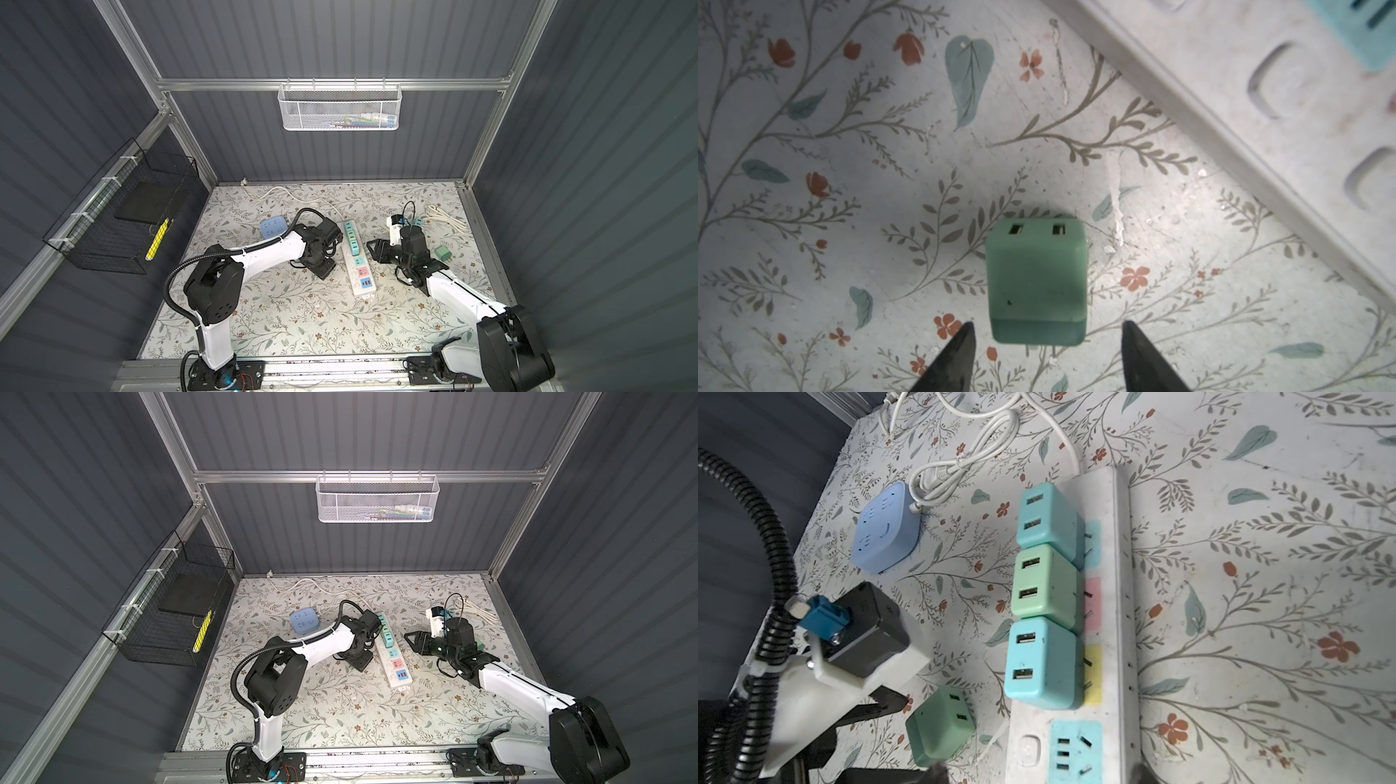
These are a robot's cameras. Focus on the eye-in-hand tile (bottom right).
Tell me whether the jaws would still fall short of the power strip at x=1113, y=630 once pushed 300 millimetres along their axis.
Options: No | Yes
No
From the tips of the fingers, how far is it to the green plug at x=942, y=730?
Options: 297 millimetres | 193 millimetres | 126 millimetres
193 millimetres
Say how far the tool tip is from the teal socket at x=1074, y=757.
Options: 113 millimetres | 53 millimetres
113 millimetres
